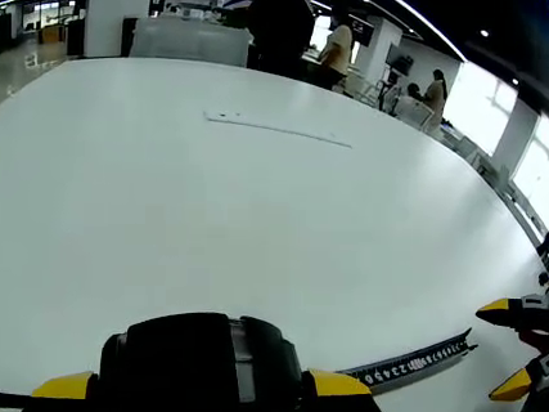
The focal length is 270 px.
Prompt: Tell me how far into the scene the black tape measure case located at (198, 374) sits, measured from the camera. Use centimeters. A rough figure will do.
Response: 7

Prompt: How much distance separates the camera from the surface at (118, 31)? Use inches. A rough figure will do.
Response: 140

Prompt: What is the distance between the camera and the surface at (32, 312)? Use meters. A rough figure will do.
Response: 0.11

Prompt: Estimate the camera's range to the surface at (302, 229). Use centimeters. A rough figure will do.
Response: 28

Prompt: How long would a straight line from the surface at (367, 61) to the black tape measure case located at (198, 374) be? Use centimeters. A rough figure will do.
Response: 593

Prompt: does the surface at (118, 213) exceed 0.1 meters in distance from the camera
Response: Yes.

